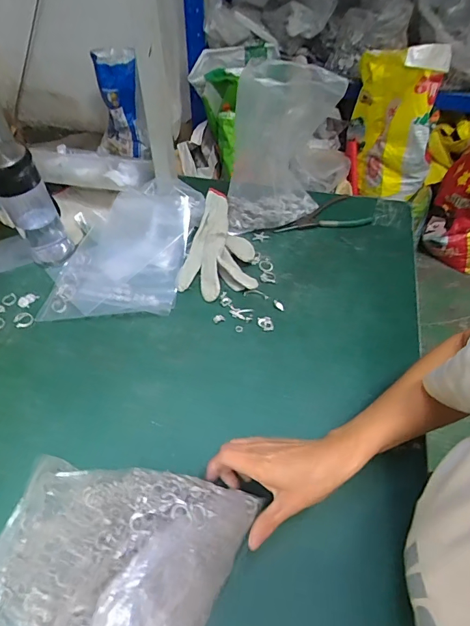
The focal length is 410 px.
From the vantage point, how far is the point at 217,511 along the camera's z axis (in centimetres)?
36.6

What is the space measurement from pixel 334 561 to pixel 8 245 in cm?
66.1

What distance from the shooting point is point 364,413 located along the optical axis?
1.349 ft

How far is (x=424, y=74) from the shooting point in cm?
124.0

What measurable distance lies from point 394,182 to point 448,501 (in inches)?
55.34

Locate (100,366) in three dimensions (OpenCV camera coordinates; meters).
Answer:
(-0.179, 0.070, 0.539)

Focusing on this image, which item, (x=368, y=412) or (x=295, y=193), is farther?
(x=295, y=193)

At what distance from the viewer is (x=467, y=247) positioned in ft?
5.185

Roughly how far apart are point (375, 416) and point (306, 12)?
1.579 m

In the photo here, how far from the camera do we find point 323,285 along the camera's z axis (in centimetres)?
62.3

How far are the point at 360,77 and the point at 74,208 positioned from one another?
1108 millimetres

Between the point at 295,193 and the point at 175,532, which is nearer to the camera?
the point at 175,532

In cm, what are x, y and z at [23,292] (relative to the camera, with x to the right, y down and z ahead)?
(-32.4, -3.1, 62.2)

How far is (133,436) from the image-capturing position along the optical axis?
0.482 meters

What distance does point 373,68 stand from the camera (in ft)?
4.200

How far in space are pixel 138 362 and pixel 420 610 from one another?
0.394 meters

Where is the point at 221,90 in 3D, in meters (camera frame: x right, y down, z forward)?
(-0.053, -0.837, 1.524)

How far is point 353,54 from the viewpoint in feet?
4.627

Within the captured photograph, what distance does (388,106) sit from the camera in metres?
1.332

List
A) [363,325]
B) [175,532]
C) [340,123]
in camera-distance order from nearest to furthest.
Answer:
1. [175,532]
2. [363,325]
3. [340,123]

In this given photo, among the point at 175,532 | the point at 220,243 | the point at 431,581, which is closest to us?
the point at 431,581

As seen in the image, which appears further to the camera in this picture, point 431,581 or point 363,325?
point 363,325

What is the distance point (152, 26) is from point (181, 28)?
4.502 ft
